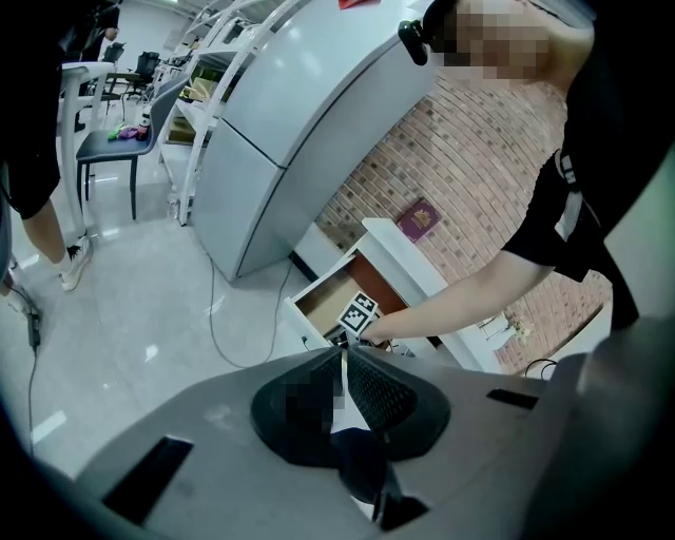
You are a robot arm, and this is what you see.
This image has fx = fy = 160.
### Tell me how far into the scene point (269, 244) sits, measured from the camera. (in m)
0.81 metres

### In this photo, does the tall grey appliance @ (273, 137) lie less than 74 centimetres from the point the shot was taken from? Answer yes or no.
yes

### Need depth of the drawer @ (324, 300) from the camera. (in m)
0.52 metres

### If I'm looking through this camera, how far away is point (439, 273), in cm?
88 centimetres

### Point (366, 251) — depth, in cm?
49 centimetres

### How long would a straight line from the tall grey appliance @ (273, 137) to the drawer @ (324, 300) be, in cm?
56 centimetres

